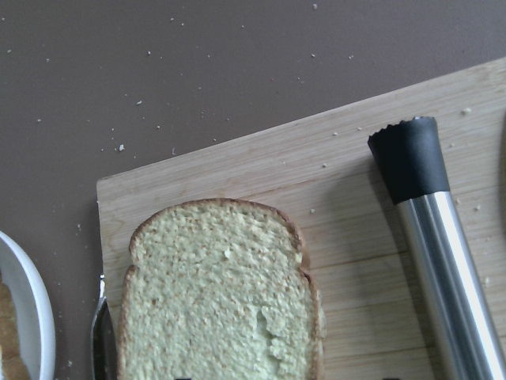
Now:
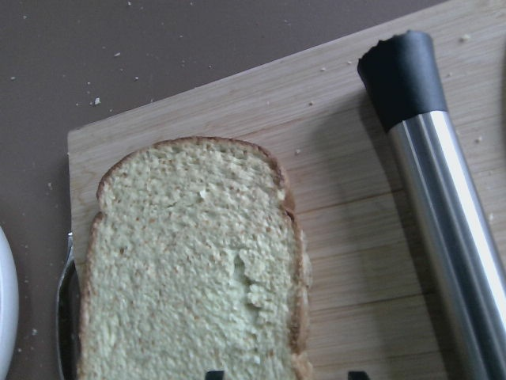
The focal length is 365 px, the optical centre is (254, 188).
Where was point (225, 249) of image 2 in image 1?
[249, 305]
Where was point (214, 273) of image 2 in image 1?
[239, 327]
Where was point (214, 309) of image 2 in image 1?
[240, 360]
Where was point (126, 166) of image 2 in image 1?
[156, 223]
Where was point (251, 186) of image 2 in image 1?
[271, 248]
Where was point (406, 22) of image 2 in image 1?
[413, 92]
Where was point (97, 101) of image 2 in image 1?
[121, 148]
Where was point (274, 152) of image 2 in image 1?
[291, 212]
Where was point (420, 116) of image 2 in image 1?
[425, 197]
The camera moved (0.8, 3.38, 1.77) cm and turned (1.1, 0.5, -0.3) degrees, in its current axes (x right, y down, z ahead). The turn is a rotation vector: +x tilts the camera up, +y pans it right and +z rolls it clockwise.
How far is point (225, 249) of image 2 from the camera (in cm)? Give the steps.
Match in image 1: (249, 305)
Lens distortion: small
Without the rotation = (249, 305) rotated by (-1.1, -0.5, 0.3) degrees = (245, 313)
Parallax in y = 313 - 249 = 64 px
Pixels from centre = 313 - 188 = 125 px
Depth = (focal length * move down - pixels from centre * move ahead) / parallax = (365 * 3.38 - 125 * 1.77) / 64 = (1233.7 - 221.25) / 64 = 1012.45 / 64 = 15.8 cm
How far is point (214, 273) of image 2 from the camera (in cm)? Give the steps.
Match in image 1: (239, 327)
Lens distortion: small
Without the rotation = (239, 327) rotated by (-1.1, -0.5, 0.3) degrees = (235, 335)
Parallax in y = 335 - 273 = 62 px
Pixels from centre = 335 - 188 = 147 px
Depth = (focal length * move down - pixels from centre * move ahead) / parallax = (365 * 3.38 - 147 * 1.77) / 62 = (1233.7 - 260.19) / 62 = 973.51 / 62 = 15.7 cm
